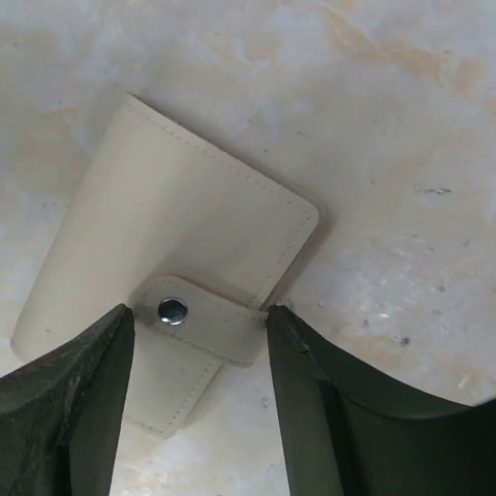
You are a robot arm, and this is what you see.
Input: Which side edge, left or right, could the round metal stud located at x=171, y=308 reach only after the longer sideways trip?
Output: right
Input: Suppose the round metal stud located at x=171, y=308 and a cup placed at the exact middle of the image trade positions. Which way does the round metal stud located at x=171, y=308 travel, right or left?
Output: right
